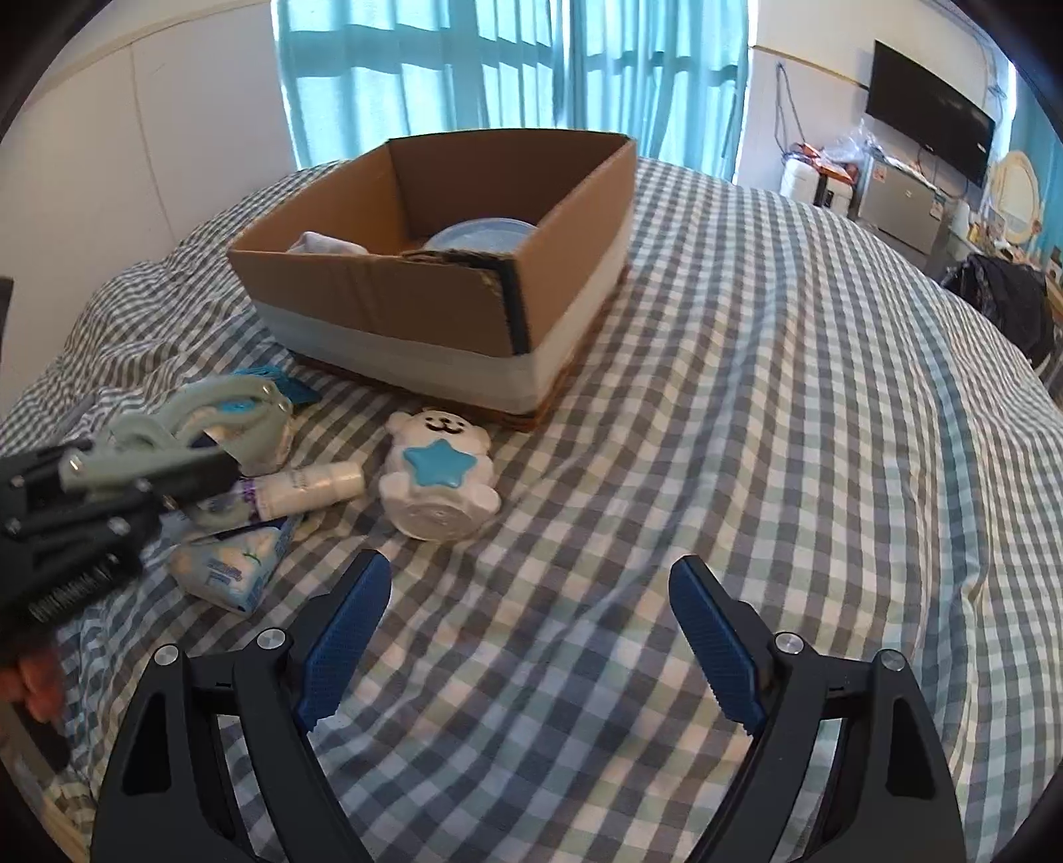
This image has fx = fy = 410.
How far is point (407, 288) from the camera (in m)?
0.153
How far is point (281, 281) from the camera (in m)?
0.184
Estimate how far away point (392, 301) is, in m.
0.163
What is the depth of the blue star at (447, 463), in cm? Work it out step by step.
Actual size ≈ 2.9 cm
Edge pixels: (406, 461), (474, 465)
Apparent size = √((474 - 406)² + (465 - 461)²) = 68 px
Distance = focal length · actual size / apparent size = 410 · 2.9 / 68 = 17.5 cm
